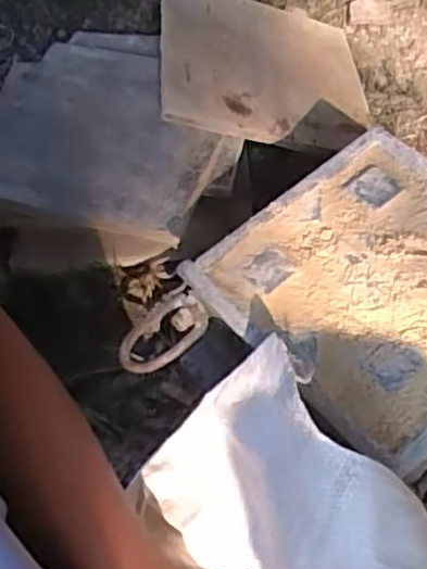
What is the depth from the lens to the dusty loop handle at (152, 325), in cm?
57.2
